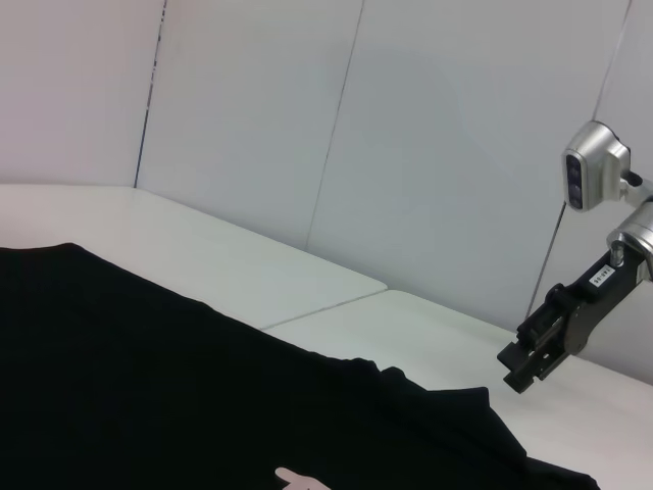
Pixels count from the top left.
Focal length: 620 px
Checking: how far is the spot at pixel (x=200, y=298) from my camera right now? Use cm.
It's roughly 69.8 cm from the lens.
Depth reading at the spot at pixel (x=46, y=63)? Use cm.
95.7 cm from the camera.
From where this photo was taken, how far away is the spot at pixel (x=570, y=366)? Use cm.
Its depth is about 79.4 cm.
